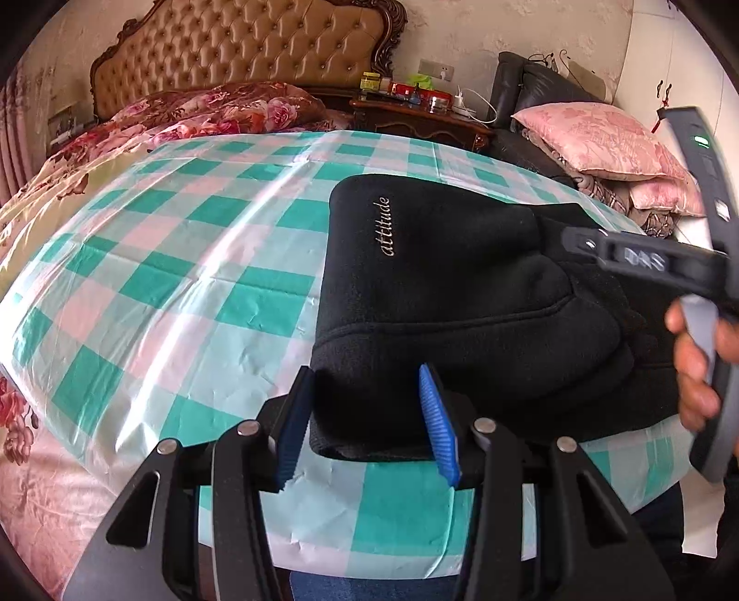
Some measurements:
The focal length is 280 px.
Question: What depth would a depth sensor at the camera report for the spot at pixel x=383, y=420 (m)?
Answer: 0.115 metres

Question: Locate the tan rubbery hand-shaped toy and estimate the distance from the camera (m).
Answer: not in this picture

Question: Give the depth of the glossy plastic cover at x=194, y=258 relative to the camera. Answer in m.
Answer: 0.212 metres

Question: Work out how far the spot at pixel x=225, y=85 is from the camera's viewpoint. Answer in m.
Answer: 0.925 metres

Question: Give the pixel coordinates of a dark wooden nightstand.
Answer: x=420, y=120

